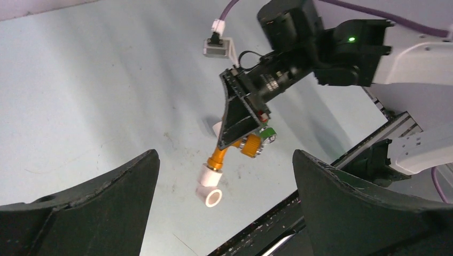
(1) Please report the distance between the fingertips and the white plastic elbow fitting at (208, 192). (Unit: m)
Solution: About 0.261 m
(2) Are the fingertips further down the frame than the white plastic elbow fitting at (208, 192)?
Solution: No
